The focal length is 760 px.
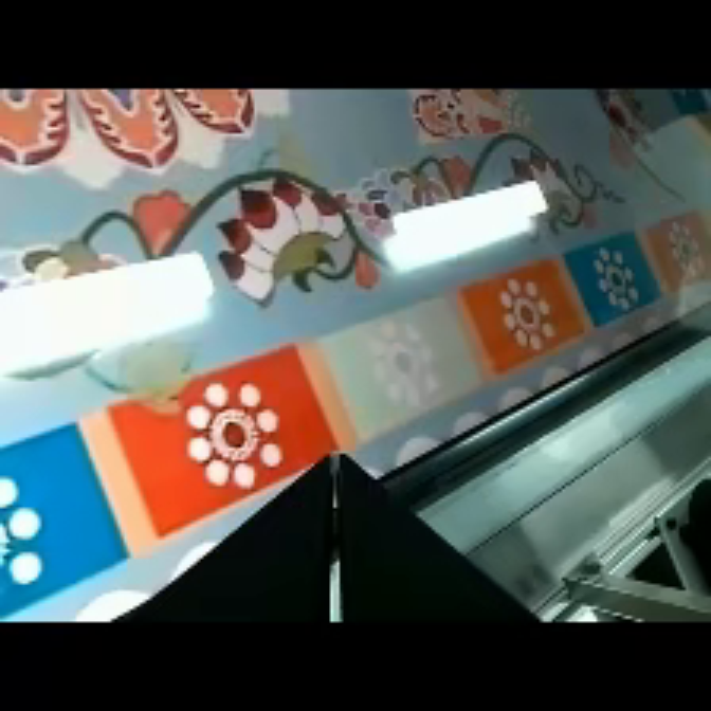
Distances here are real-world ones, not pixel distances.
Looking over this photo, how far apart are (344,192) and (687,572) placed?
1.290 feet

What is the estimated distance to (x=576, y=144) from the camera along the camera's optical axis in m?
0.730

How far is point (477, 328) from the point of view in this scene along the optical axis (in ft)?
1.918

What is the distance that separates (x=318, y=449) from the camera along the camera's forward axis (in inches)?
18.59

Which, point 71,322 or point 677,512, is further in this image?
point 677,512

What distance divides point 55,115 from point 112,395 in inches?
6.51

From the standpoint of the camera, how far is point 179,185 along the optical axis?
0.468 meters

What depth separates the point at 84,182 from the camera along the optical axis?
0.433 m

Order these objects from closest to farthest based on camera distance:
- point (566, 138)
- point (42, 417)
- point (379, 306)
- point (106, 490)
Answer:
1. point (106, 490)
2. point (42, 417)
3. point (379, 306)
4. point (566, 138)

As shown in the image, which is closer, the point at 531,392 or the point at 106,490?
the point at 106,490

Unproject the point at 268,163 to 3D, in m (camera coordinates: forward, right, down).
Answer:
(0.512, -0.042, -0.137)

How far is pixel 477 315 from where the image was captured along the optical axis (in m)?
0.589

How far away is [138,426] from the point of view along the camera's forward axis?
0.410m

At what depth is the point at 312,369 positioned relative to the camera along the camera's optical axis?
0.486m

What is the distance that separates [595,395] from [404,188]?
0.236 metres

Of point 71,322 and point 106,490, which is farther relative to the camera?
point 71,322

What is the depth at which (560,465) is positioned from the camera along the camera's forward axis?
570 mm

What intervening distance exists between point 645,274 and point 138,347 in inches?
20.94

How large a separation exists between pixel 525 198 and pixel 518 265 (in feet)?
0.229

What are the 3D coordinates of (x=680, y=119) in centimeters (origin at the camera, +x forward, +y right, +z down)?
(86.6, 39.7, -28.3)

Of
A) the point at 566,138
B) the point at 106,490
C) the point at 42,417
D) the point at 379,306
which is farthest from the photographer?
the point at 566,138

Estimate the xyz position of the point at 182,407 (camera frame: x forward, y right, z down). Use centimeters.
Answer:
(42.8, -8.3, 2.3)

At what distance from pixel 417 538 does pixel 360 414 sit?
0.376 metres
